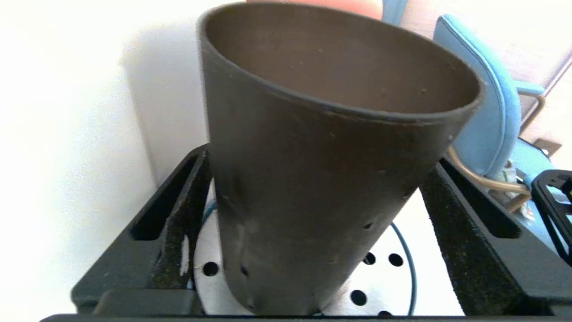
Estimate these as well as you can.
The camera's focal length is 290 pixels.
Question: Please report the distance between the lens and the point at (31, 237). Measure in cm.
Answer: That's 8.3 cm.

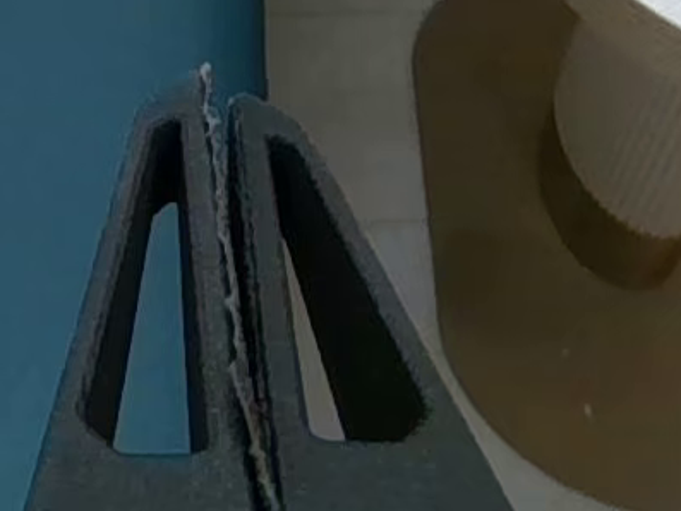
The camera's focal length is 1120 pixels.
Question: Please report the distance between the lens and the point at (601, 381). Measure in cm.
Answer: That's 114.6 cm.

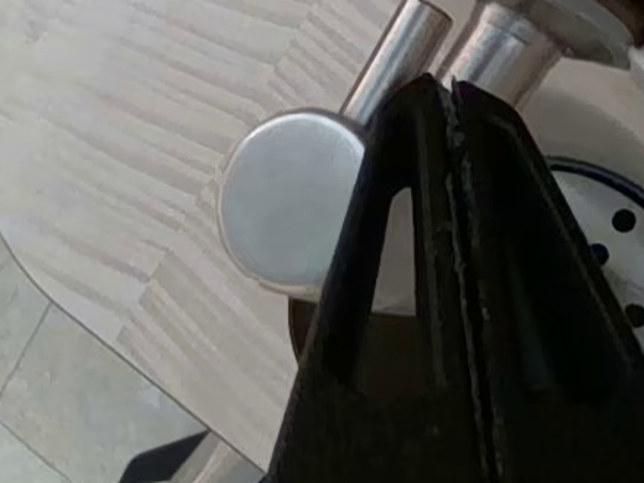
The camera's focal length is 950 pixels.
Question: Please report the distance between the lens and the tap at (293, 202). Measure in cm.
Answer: That's 12.1 cm.

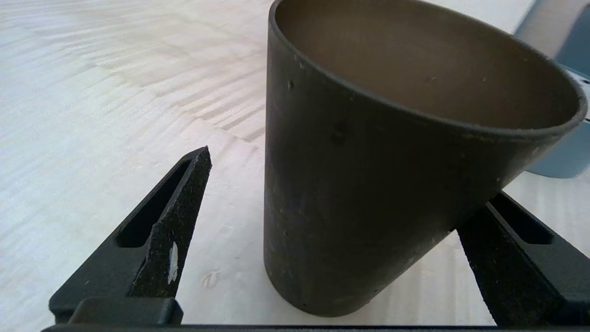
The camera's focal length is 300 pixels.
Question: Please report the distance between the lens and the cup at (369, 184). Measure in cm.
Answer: That's 6.9 cm.

